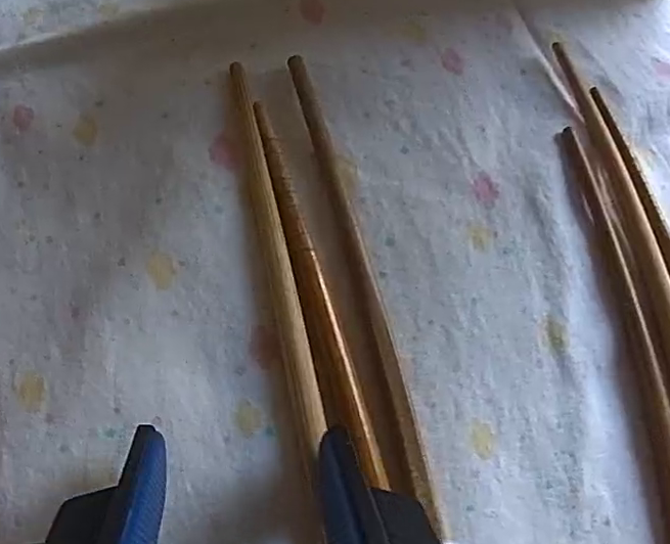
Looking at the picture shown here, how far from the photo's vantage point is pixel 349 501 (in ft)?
0.32

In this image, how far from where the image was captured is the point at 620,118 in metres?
0.17

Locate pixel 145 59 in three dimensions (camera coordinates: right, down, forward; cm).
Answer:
(-5.1, -6.0, 16.3)

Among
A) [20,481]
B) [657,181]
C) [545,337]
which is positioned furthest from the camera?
[657,181]

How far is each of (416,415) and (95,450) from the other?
73 mm

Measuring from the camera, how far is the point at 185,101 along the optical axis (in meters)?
0.16

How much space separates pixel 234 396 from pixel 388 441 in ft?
0.12

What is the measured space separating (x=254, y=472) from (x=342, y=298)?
4.5 centimetres

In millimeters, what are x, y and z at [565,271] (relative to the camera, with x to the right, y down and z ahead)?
(60, 0, 157)

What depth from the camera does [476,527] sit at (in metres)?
0.14

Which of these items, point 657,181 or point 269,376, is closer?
point 269,376

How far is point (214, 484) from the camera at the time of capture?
13.1 centimetres

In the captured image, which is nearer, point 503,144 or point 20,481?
point 20,481

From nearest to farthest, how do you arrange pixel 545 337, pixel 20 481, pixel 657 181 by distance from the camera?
pixel 20 481, pixel 545 337, pixel 657 181

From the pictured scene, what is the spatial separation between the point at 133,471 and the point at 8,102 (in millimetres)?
114

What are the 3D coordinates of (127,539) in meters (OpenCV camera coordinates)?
(-0.029, 0.039, 0.083)

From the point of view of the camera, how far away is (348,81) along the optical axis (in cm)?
16.7

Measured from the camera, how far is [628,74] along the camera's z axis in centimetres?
18.1

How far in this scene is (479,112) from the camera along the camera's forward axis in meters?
0.17

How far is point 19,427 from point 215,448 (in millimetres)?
46

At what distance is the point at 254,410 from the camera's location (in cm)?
13.7

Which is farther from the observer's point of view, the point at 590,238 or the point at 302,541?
the point at 590,238

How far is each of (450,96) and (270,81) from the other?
0.05 m
